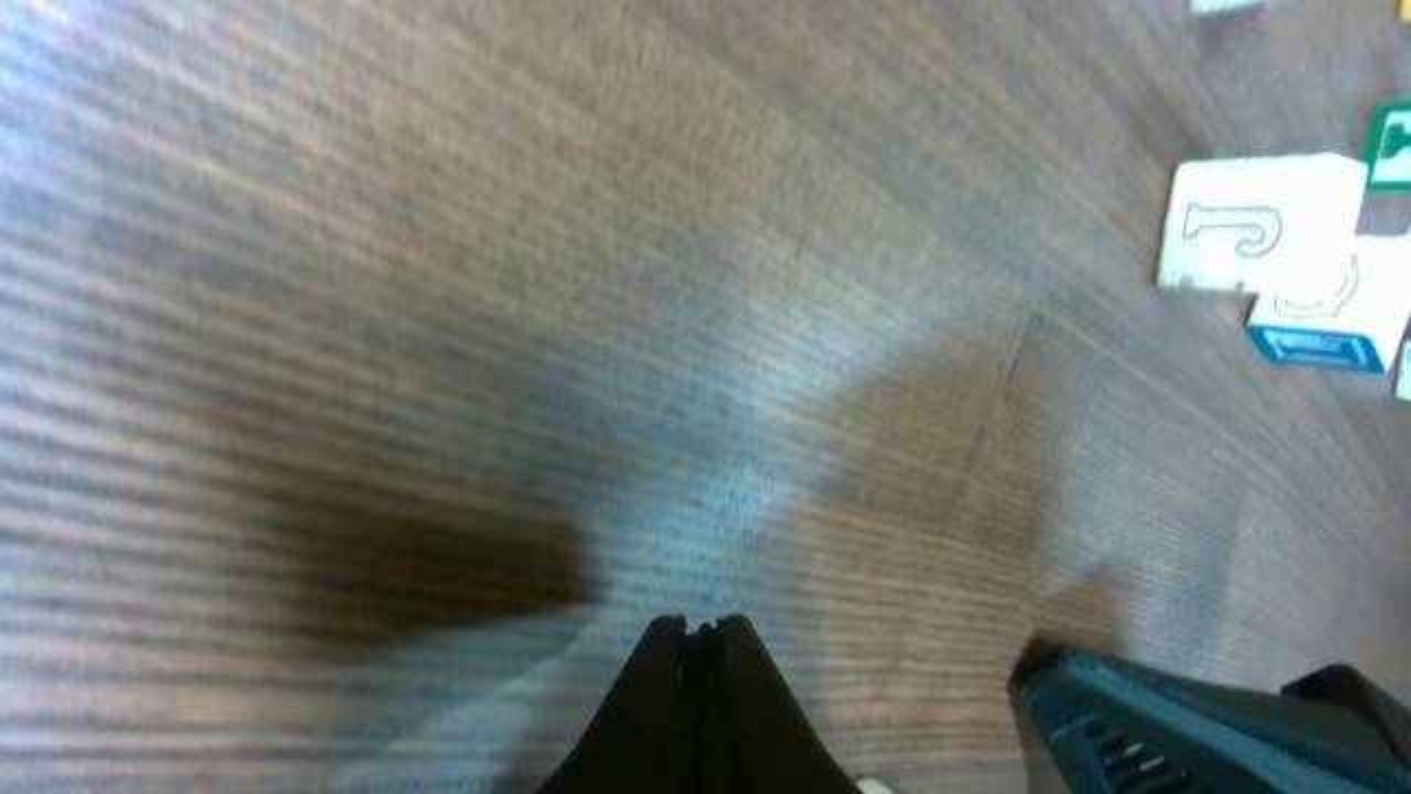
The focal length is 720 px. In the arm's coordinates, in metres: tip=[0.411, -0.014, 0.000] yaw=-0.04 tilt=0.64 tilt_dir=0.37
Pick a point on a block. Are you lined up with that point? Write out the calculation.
Block: at (1262, 217)
Spot straight below the gripper: (642, 602)
Error right in the image: about 0.147 m
Error up in the image: about 0.061 m
Image right, in the arm's axes = (cos(yaw), sin(yaw)) = (cos(-0.04), sin(-0.04)) = (0.999, -0.040)
Image up, in the arm's axes = (-sin(yaw), cos(yaw)) = (0.040, 0.999)
Move = error right * image right + error up * image up = 0.147 * (0.999, -0.040) + 0.061 * (0.040, 0.999) = (0.149, 0.055) m
Goal = tip + move = (0.411, -0.014) + (0.149, 0.055) = (0.560, 0.041) m
Distance to move = sqrt(0.149^2 + 0.055^2) = 0.159 m
Lined up (within 0.02 m)? 0.159 >= 0.02, so no
